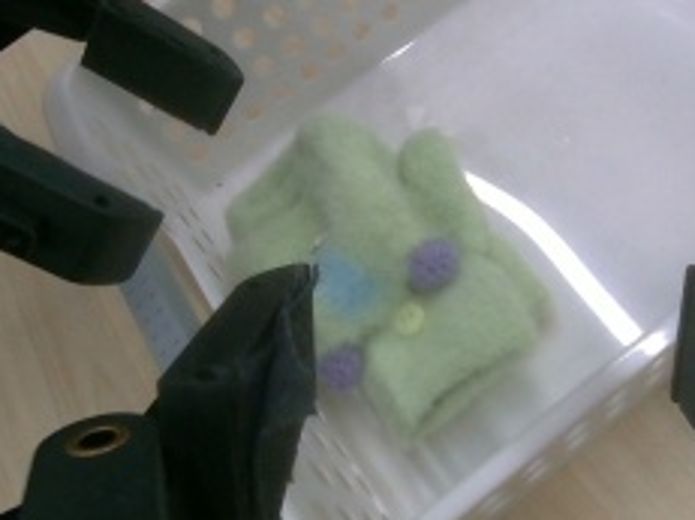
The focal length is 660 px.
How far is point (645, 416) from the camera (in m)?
0.212
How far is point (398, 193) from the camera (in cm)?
21.1
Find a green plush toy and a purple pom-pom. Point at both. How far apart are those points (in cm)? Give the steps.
Green plush toy: pixel (428, 305), depth ~ 20.9 cm
Purple pom-pom: pixel (434, 256), depth ~ 20.5 cm
Gap in the image plane ~ 1.5 cm
Depth gap = 20.9 - 20.5 = 0.4 cm
Straight-line distance = sqrt(gap in the image plane**2 + depth gap**2) = sqrt(1.5**2 + 0.4**2) = 1.6 cm
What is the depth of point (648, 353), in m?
0.139
